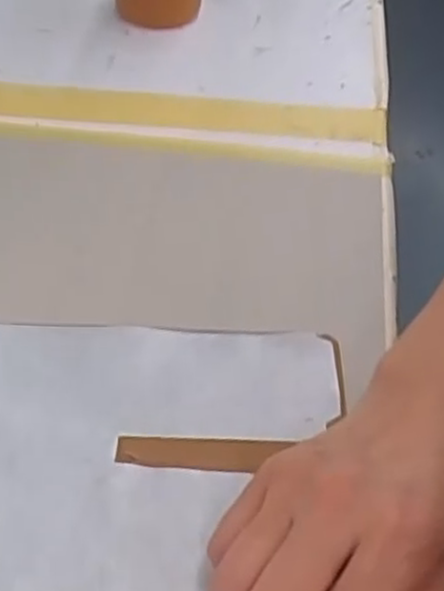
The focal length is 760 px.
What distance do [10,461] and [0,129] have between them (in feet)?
0.832

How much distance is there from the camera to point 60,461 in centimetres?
31.0

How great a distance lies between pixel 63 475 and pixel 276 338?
0.120 meters

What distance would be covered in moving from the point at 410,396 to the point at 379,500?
69 millimetres

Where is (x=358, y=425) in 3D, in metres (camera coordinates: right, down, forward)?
(0.051, 0.049, 0.283)

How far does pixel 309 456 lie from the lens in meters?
0.265

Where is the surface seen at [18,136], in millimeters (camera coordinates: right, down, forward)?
(-129, -100, 482)

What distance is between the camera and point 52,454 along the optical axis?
312 mm

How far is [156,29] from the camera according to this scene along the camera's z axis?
1.936ft

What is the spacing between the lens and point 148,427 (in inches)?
12.83

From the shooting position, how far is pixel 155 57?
55.7 cm

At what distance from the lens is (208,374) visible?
346mm

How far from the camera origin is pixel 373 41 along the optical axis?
579 mm

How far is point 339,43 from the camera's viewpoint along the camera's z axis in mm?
581

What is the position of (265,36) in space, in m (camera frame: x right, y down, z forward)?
(0.032, -0.195, 0.585)

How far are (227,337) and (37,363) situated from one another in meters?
0.089

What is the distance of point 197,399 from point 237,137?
0.205 m
